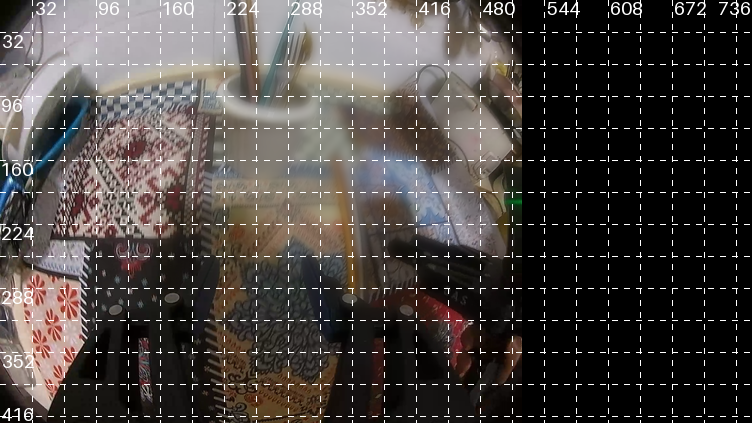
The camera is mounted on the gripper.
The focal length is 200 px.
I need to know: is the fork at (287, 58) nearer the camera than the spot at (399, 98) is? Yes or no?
Yes.

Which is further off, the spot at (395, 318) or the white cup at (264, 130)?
The white cup at (264, 130).

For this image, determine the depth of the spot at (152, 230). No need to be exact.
18 cm.

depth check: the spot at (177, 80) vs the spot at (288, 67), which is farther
The spot at (177, 80).

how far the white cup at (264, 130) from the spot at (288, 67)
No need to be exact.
9 cm.

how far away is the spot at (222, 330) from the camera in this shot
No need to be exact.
15 cm.

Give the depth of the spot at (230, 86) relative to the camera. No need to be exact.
16 cm.

